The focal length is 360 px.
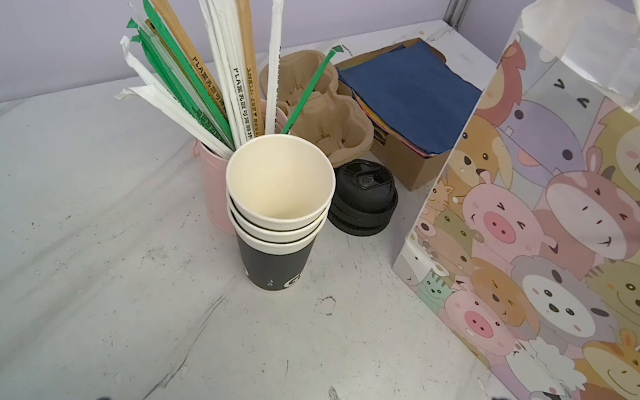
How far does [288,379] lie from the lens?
33.4cm

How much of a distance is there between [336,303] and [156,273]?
19.3 cm

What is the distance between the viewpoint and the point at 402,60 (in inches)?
23.60

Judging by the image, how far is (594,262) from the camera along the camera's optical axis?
24.2 cm

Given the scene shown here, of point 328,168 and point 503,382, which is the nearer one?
point 328,168

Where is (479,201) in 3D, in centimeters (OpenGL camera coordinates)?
(12.5, -0.2, -29.2)

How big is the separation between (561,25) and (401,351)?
28.5cm

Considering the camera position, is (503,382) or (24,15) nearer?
(503,382)

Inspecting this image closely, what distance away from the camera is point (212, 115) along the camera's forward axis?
36.5 cm

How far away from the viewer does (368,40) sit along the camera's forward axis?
739 millimetres

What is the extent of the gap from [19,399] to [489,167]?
418 mm

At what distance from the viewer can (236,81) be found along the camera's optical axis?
36.1 centimetres

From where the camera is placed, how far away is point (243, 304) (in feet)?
1.218

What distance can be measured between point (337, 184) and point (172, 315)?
0.224 meters

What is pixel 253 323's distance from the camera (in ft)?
1.186

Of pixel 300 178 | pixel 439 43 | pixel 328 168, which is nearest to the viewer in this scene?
pixel 328 168

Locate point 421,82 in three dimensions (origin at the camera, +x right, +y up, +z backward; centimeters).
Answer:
(15.4, 16.7, -56.9)

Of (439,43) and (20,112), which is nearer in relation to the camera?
(20,112)

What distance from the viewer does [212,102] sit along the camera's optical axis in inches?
14.14

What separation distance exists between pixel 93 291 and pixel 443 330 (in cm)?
36.2

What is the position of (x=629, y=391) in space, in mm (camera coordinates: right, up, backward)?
(217, -126, -259)

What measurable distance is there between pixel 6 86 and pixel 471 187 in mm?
626

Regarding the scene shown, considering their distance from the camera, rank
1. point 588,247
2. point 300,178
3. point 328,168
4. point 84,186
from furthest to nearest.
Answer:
point 84,186 > point 300,178 > point 328,168 > point 588,247
